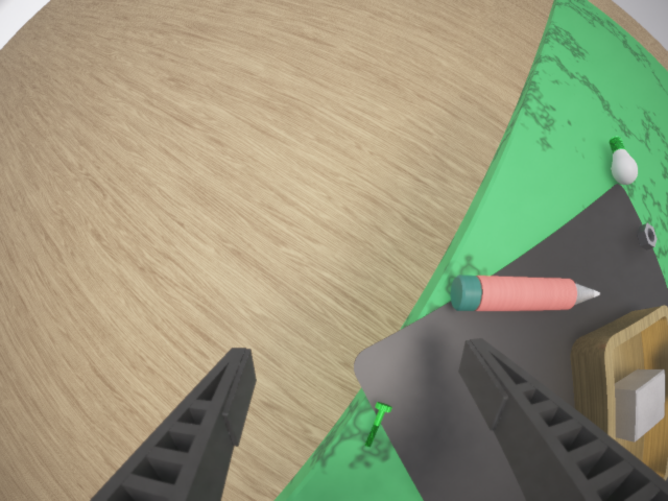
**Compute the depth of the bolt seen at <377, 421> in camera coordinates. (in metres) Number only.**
0.119

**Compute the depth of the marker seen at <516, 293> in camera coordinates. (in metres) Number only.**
0.123

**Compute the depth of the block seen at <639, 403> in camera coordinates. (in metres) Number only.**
0.095

